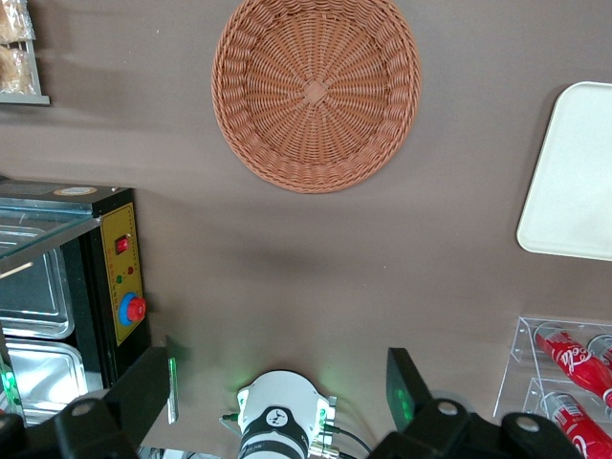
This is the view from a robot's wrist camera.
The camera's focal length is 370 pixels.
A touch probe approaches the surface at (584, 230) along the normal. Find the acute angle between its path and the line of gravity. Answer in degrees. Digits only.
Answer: 1
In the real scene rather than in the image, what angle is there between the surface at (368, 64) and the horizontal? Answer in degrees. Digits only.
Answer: 2
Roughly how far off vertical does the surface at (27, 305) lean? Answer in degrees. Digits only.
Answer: 87
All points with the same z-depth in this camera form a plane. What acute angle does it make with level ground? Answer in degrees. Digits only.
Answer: 19
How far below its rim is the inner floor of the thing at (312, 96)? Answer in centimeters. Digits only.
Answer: 4.5
